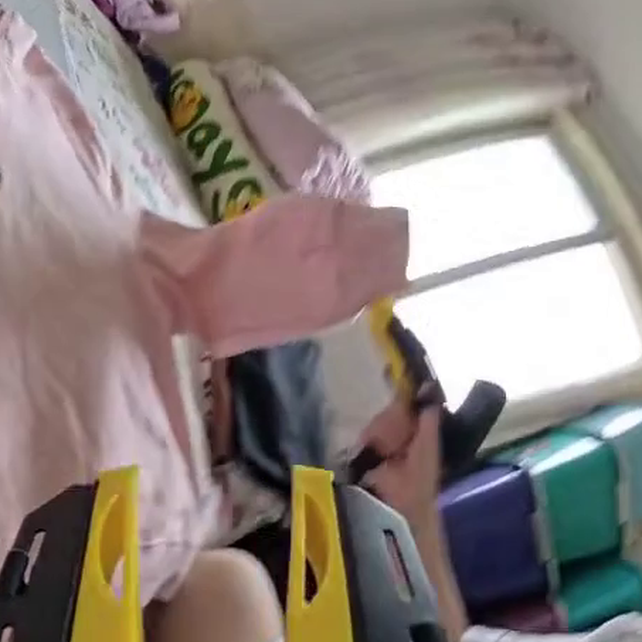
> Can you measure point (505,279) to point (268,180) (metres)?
around 1.40 m
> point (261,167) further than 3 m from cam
no
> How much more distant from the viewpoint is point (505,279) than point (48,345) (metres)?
around 1.91 m
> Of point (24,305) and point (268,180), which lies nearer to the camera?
point (24,305)
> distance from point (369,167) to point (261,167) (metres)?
around 1.11 m
